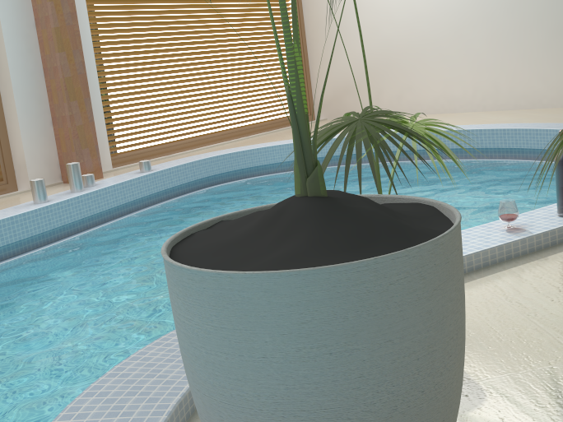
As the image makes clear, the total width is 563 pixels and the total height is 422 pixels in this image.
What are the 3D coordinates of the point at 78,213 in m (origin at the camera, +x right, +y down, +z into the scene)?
(-1.73, 0.02, 6.32)

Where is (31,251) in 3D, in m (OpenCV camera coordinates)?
(-1.98, 0.32, 5.91)

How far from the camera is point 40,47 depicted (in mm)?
7481

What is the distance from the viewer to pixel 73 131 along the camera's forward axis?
751 centimetres

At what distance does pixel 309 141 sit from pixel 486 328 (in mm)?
1324

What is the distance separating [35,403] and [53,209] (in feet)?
10.5

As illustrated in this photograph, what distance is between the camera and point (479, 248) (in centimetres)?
328

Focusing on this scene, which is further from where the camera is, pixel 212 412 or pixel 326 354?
pixel 212 412

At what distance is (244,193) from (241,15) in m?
4.22

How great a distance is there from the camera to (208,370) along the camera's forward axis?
147 centimetres

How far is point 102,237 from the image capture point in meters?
6.14

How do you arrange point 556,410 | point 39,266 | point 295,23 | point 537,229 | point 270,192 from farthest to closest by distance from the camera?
1. point 270,192
2. point 39,266
3. point 537,229
4. point 556,410
5. point 295,23

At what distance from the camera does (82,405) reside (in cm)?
222

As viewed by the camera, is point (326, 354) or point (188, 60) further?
point (188, 60)

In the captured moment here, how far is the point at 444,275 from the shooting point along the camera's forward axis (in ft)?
4.70

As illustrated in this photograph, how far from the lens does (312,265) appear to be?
137 centimetres

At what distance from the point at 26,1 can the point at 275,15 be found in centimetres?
470

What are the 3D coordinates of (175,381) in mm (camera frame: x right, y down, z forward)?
(-325, 525, 2300)

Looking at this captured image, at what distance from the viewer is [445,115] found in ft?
32.9

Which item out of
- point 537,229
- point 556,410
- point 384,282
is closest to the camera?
point 384,282

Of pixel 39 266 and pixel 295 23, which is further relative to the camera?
pixel 39 266

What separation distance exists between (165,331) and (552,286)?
1.89 metres

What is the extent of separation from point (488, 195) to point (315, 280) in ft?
15.9
